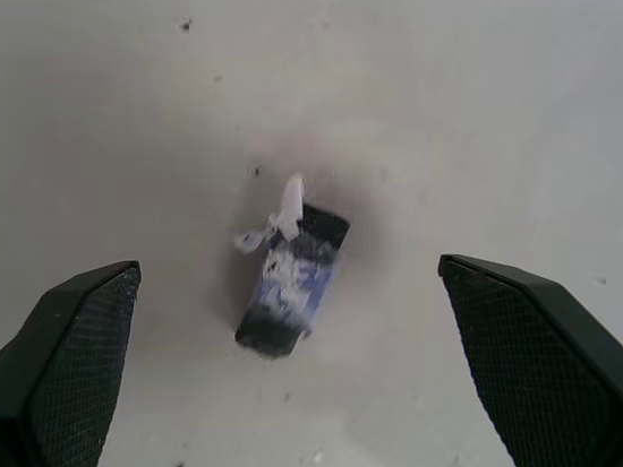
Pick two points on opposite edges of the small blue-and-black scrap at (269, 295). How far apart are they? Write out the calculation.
Real span ≈ 3.9 cm
Edges: (249, 347), (305, 204)
Apparent span = √((305 - 249)² + (347 - 204)²) = 154 px
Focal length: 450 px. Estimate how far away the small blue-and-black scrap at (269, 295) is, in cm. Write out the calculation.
Distance = focal length · real span / apparent span = 450 · 3.9 / 154 = 11.4 cm
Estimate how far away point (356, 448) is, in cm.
12.6
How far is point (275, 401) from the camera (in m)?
0.125
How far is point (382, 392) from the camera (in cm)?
12.6
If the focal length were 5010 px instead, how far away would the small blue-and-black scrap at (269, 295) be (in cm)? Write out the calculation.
Distance = focal length · real span / apparent span = 5010 · 3.9 / 154 = 126.9 cm
